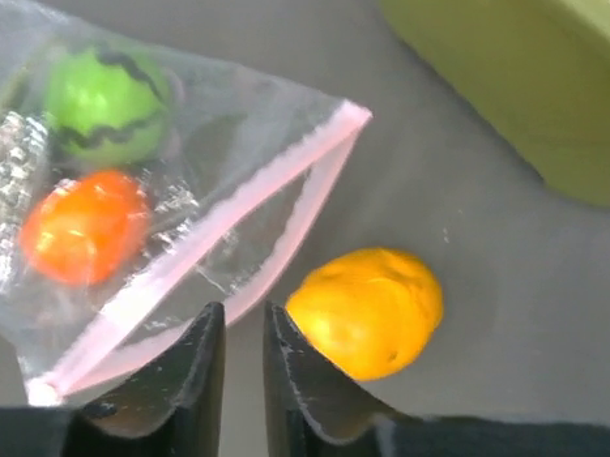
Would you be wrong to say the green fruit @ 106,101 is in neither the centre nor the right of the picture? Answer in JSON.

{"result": "no"}

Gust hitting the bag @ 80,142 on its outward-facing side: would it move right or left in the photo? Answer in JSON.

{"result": "right"}

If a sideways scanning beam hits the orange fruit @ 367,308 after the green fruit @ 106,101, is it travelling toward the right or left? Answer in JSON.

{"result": "right"}

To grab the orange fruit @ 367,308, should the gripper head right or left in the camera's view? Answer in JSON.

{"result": "right"}

